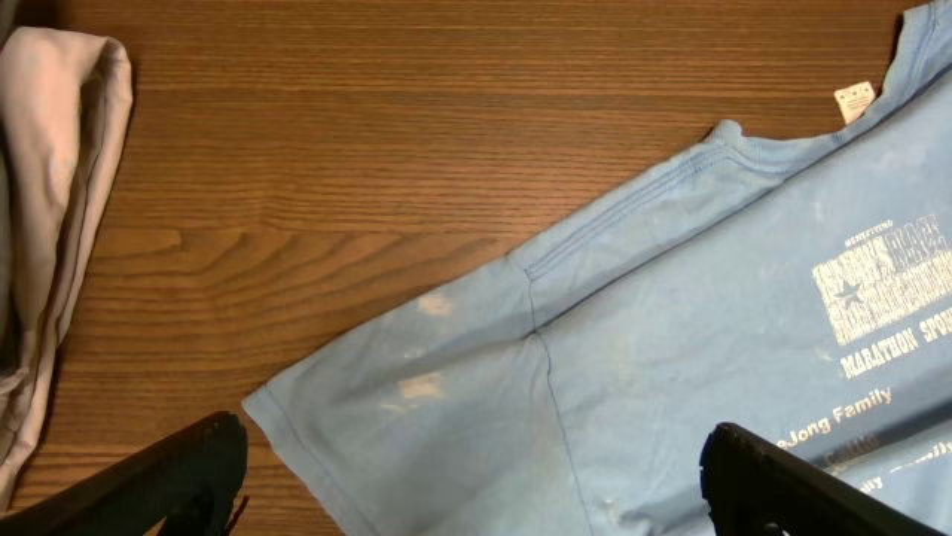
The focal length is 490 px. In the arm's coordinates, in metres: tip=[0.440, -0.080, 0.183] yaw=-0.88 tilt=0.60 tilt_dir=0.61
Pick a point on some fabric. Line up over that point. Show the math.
Fabric: pixel (732, 297)
Where the gripper would land: (459, 372)
Error right in the picture: about 0.165 m
Error up in the picture: about 0.045 m
Picture right, in the arm's axes = (cos(yaw), sin(yaw)) = (cos(-0.88), sin(-0.88)) = (0.637, -0.771)
Picture up, in the arm's axes = (-sin(yaw), cos(yaw)) = (0.771, 0.637)
Move = error right * picture right + error up * picture up = 0.165 * (0.637, -0.771) + 0.045 * (0.771, 0.637) = (0.140, -0.099) m
New position = tip + move = (0.440, -0.080) + (0.140, -0.099) = (0.580, -0.179) m
Length of the move = sqrt(0.140^2 + (-0.099)^2) = 0.171 m
Lined up before moving (within 0.02 m)? 0.171 >= 0.02, so no
